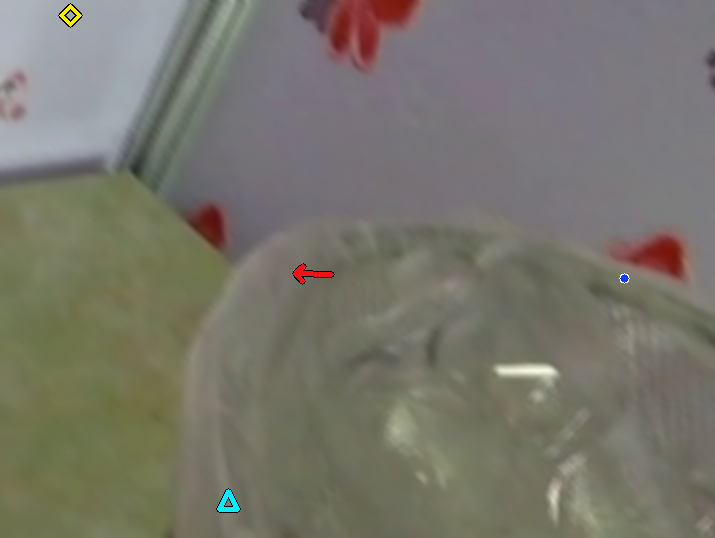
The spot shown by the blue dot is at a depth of 31.9 cm.
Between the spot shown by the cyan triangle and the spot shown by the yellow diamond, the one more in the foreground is the spot shown by the cyan triangle.
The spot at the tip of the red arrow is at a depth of 21.7 cm.
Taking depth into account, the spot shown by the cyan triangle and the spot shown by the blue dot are 19.4 cm apart.
